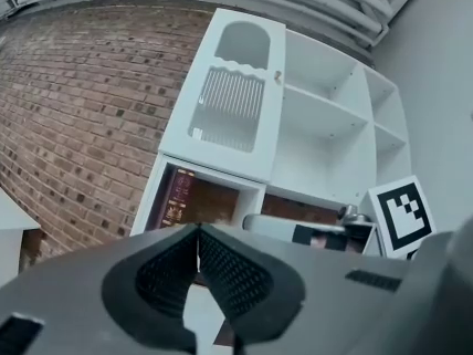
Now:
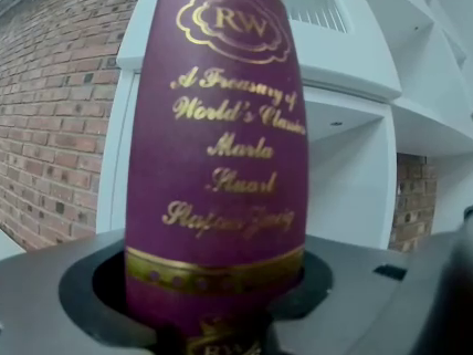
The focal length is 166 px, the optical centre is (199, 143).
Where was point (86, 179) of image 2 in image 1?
[107, 183]
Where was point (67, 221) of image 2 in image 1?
[84, 208]
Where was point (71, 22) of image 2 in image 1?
[110, 58]
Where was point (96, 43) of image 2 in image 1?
[129, 87]
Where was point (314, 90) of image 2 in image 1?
[226, 175]
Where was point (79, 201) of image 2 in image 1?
[97, 196]
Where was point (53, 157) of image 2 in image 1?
[83, 162]
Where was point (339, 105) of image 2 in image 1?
[236, 182]
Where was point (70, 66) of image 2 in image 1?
[106, 98]
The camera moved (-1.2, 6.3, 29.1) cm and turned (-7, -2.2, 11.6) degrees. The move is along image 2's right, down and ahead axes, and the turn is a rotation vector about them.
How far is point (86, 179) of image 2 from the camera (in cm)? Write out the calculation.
In image 1: (107, 183)
Lens distortion: too large to triangulate
Depth ≈ 46.3 cm
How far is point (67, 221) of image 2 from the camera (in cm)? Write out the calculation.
In image 1: (84, 208)
Lens distortion: too large to triangulate
Depth ≈ 44.9 cm
